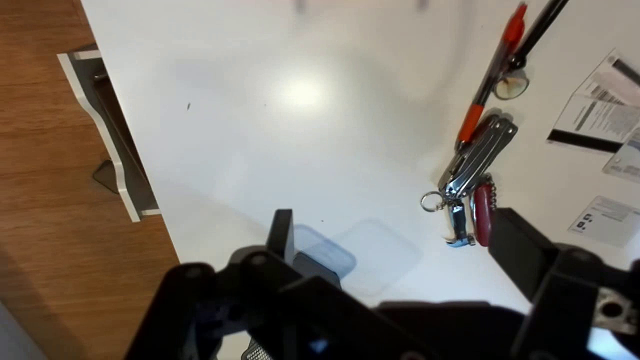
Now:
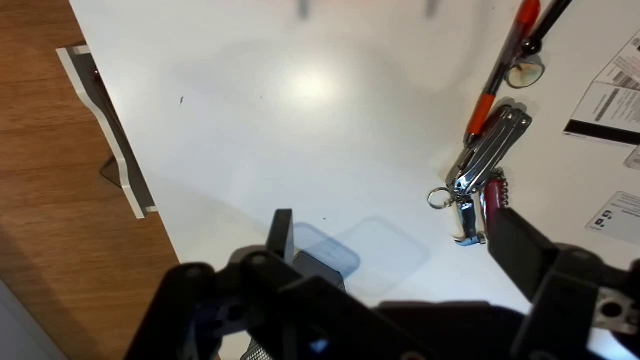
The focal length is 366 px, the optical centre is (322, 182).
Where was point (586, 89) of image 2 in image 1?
[567, 100]
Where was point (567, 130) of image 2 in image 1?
[550, 138]
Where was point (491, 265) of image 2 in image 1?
[484, 266]
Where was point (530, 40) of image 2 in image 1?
[515, 56]
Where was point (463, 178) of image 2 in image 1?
[454, 182]
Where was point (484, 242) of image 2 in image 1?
[473, 243]
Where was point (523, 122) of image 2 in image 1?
[509, 130]
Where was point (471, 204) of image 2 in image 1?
[461, 207]
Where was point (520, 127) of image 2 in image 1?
[507, 135]
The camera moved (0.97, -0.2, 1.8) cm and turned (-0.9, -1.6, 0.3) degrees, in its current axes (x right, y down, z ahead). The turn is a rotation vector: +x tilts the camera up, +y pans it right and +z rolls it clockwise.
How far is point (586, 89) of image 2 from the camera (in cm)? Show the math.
Match in image 1: (567, 100)
Lens distortion: small
Without the rotation = (567, 100) rotated by (0.9, 1.6, -0.3) degrees = (583, 91)
Disparity in x = 583 - 586 = -3 px, too small to triangulate
Estimated depth ≈ 33.5 cm
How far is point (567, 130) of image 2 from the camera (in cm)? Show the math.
Match in image 1: (550, 138)
Lens distortion: small
Without the rotation = (550, 138) rotated by (0.9, 1.6, -0.3) degrees = (565, 130)
Disparity in x = 565 - 567 = -2 px, too small to triangulate
Estimated depth ≈ 35.6 cm
